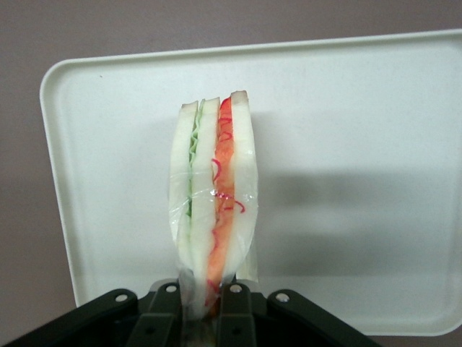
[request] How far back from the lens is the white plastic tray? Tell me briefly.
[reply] About 9.6 inches.
